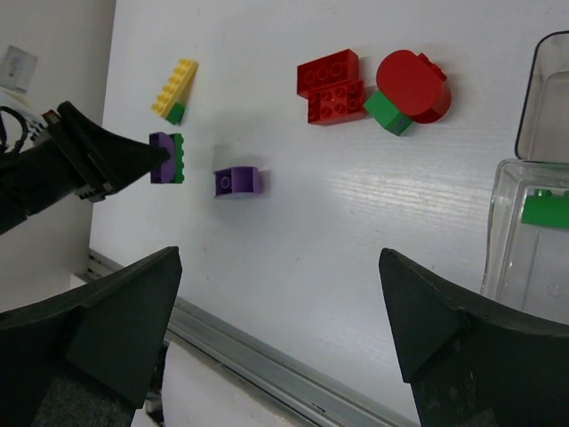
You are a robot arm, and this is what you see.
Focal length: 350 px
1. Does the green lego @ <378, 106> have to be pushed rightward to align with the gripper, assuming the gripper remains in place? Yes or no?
no
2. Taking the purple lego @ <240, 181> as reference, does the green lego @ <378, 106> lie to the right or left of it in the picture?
right
